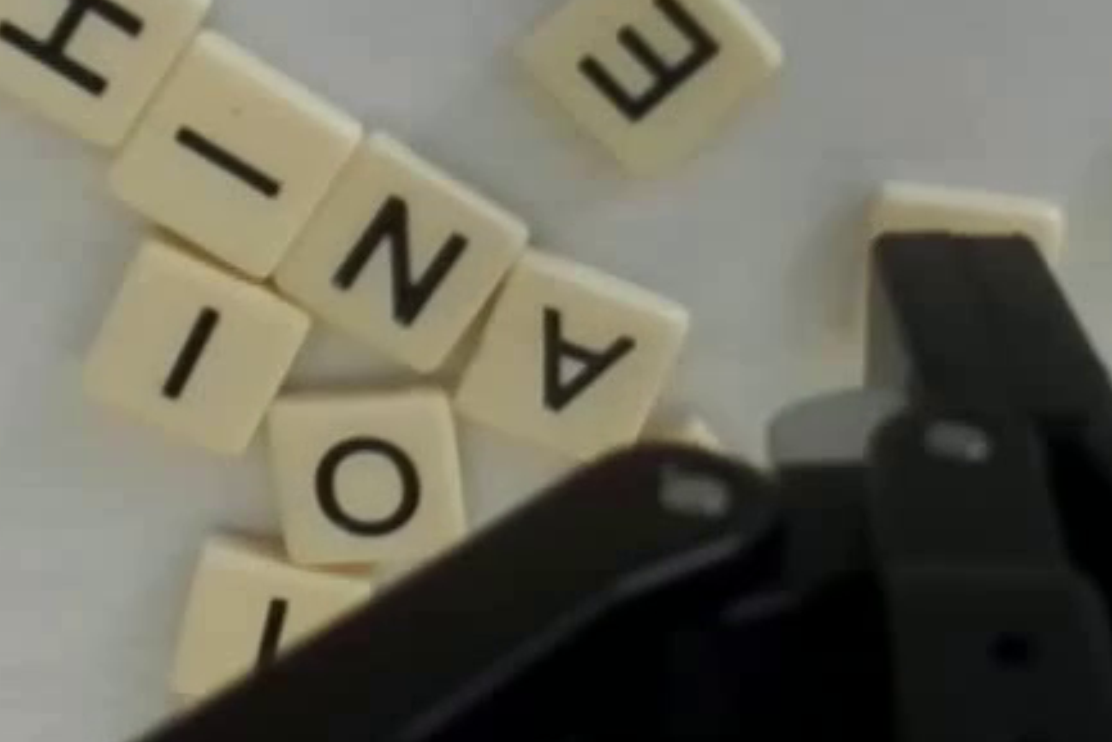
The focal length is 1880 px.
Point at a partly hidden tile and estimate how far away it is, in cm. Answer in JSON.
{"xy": [234, 152], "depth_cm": 17.6}
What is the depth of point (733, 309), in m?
0.187
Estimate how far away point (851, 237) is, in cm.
18.5
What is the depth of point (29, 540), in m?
0.194
